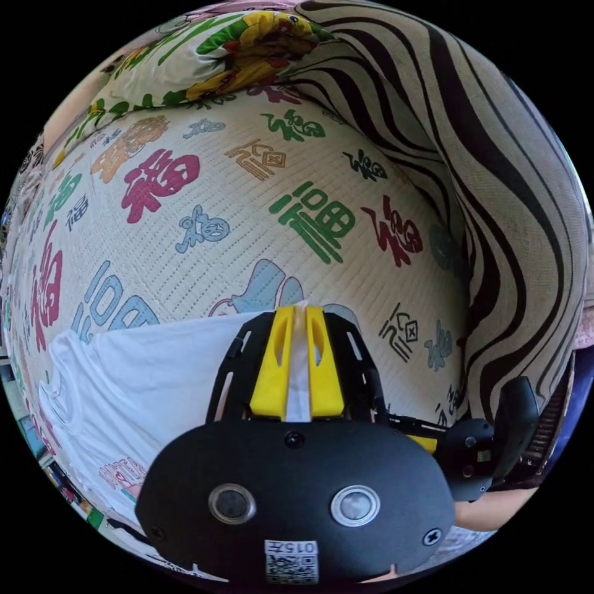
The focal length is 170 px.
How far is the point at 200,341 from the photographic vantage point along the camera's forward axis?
0.151 meters

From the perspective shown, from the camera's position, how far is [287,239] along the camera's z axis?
0.618ft

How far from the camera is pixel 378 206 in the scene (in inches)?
9.43

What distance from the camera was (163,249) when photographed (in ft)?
0.489

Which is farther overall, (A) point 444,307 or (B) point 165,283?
(A) point 444,307

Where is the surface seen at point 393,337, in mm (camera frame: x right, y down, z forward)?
(125, 48, 213)

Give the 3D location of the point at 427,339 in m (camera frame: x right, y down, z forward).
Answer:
(0.205, 0.060, 0.233)

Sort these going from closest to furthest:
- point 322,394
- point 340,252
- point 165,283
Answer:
1. point 322,394
2. point 165,283
3. point 340,252

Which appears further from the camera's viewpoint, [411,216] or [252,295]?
[411,216]

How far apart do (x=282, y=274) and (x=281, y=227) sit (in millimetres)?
57

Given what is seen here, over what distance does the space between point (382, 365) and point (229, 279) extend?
21.0 centimetres

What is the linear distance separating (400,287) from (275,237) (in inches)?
7.26

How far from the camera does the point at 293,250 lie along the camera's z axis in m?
0.189

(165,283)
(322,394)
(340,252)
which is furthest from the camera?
(340,252)

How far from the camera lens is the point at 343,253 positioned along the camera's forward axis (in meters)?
0.207

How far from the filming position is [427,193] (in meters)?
0.268

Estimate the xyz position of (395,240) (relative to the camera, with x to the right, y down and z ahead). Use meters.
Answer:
(0.147, -0.096, 0.238)

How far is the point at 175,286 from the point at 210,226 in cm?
7.5

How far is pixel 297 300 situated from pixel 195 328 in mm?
107

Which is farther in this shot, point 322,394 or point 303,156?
point 303,156

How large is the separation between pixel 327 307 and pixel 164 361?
0.183 meters

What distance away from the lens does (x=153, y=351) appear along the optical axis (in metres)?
0.135

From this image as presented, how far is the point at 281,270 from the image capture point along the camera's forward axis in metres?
0.182
